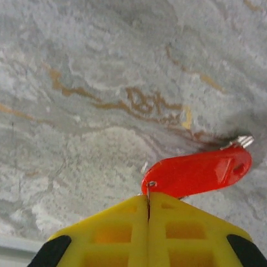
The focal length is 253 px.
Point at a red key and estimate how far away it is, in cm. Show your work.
Position in the image: (196, 172)
Endpoints: (141, 189), (251, 156)
Size in pixels = √((251 - 141)² + (189 - 156)²) = 115 px
Physical size ≈ 4.8 cm
Depth = focal length · physical size / size in pixels = 253 · 4.8 / 115 = 10.6 cm
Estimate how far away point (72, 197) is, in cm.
11.0
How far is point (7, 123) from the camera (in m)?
0.091
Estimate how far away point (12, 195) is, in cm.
10.6
